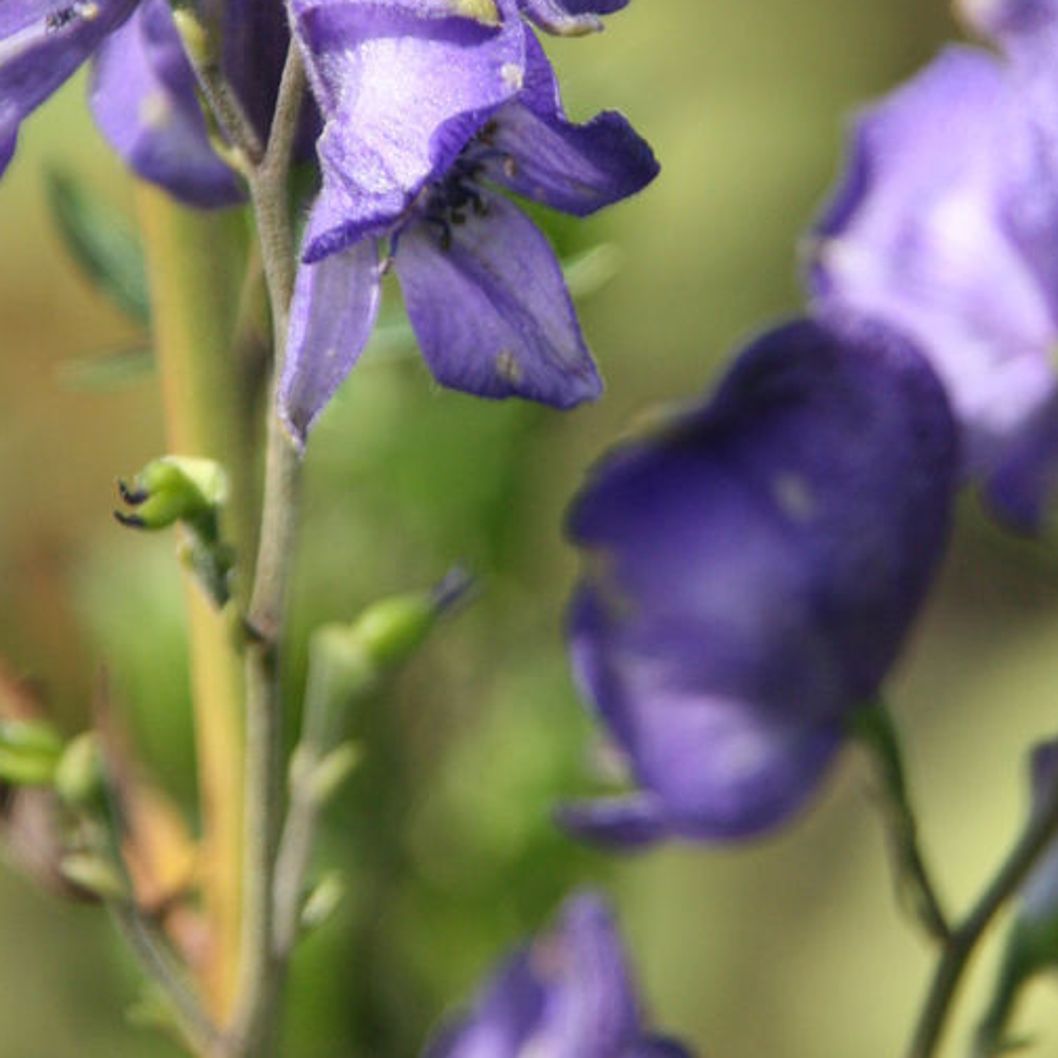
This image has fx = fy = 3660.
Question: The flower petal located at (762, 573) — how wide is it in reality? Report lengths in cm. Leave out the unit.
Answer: 2

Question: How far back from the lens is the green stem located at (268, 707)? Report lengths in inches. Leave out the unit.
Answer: 8

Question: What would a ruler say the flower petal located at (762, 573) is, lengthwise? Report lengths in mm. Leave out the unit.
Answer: 36

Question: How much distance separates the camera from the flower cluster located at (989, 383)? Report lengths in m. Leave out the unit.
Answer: 0.24

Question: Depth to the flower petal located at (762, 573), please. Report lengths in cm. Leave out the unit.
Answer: 23

